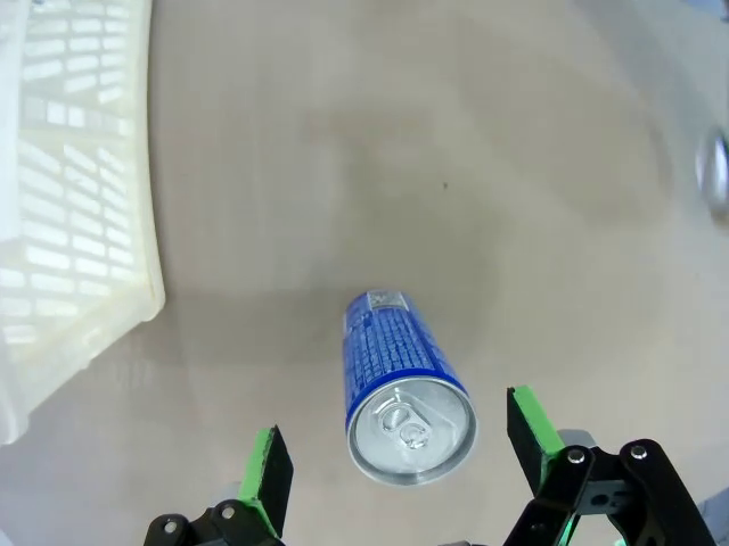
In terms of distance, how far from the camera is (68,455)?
0.945 feet

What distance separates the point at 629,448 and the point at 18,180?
23.2cm

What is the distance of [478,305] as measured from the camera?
11.00 inches

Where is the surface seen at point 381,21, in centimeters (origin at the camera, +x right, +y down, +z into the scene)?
(1.0, -16.9, 23.2)

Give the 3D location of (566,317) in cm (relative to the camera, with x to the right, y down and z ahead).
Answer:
(15.2, 2.9, 28.7)

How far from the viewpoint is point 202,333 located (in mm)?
270

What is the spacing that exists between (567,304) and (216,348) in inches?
10.16

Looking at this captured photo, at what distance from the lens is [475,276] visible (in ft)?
0.90

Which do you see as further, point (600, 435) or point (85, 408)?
point (600, 435)

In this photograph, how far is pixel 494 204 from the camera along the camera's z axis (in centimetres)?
26.4

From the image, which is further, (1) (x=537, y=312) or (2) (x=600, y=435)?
(2) (x=600, y=435)

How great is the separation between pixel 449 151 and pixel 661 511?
23.2cm

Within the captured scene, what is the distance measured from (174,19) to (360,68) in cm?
13.5

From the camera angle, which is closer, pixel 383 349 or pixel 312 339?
pixel 383 349

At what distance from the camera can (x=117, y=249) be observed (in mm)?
207

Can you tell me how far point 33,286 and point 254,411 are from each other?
18.9 cm

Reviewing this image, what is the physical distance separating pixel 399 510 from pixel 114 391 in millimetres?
257

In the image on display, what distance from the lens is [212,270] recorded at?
26.0 cm

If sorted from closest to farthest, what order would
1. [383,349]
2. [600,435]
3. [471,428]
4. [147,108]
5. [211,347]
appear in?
1. [471,428]
2. [383,349]
3. [147,108]
4. [211,347]
5. [600,435]

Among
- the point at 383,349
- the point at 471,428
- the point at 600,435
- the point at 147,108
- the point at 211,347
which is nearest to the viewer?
the point at 471,428

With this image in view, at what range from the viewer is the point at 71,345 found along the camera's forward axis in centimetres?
15.6

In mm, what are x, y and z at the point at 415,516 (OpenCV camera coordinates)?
(43, 210, 322)

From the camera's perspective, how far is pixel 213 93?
0.23 m
